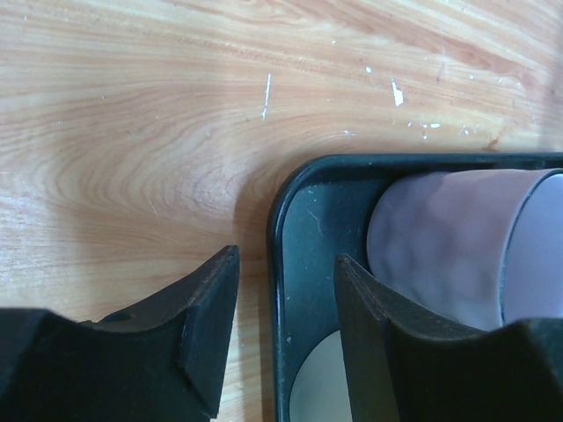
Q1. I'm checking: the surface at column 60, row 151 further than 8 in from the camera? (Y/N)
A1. N.

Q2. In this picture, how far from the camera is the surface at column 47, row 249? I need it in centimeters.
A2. Around 13.0 cm.

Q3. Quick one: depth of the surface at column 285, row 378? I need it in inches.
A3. Around 7.2 in.

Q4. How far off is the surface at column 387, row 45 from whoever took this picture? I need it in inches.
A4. Around 8.1 in.

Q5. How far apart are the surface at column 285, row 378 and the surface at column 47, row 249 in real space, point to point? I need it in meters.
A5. Around 0.128 m.

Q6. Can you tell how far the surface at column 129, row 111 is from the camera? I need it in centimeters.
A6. Around 13.9 cm.

